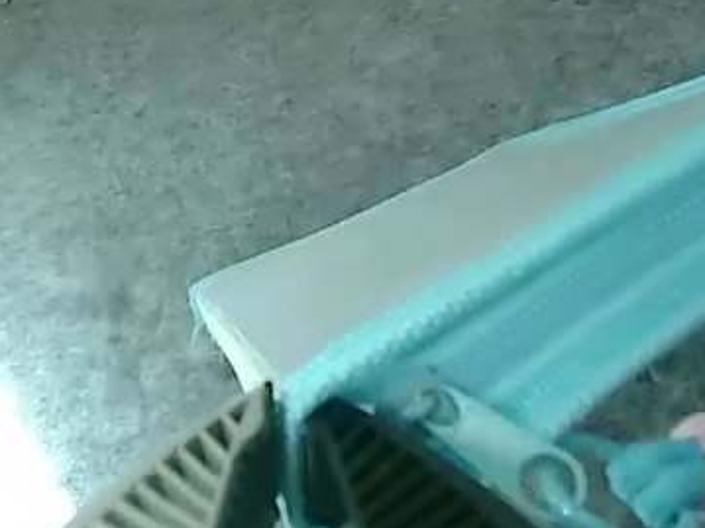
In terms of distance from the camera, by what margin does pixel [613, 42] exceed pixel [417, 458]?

9.0 inches

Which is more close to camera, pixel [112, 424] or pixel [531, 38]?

pixel [112, 424]

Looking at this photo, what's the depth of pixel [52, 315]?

13.1 inches

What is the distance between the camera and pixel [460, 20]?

14.2 inches

